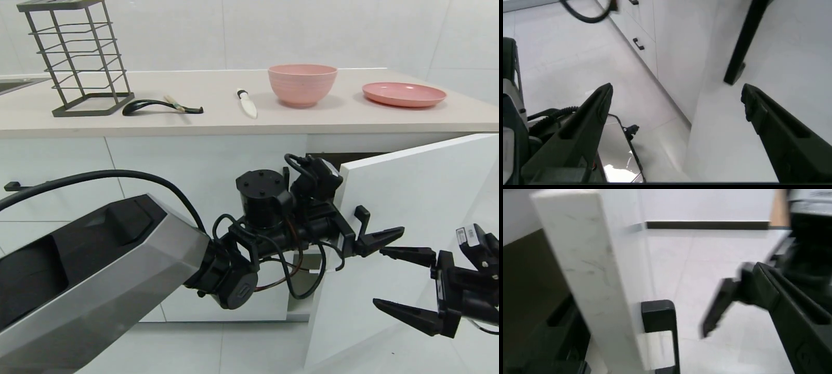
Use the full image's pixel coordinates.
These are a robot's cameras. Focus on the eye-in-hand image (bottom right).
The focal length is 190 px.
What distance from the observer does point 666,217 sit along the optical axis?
169.7cm

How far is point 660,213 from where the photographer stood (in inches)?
66.05

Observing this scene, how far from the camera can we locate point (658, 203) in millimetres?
1623

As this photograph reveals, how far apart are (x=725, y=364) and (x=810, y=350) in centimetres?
65.1

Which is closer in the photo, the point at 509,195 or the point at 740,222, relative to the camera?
the point at 509,195

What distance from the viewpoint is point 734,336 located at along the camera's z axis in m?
0.720

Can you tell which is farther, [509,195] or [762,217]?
[762,217]

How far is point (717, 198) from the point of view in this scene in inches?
62.04

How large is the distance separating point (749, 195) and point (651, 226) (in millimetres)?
851

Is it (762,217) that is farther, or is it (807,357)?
(762,217)

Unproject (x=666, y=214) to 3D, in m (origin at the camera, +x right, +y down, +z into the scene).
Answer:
(-0.015, -0.584, 1.681)

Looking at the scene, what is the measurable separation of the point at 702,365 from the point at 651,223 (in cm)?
139.7

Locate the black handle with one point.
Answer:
(658,318)

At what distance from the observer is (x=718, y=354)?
685 mm

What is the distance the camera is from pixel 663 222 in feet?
5.581

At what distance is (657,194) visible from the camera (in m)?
1.537

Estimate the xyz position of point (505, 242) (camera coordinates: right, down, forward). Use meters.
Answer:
(-0.159, -0.039, 0.187)

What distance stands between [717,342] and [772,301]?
2.154 feet
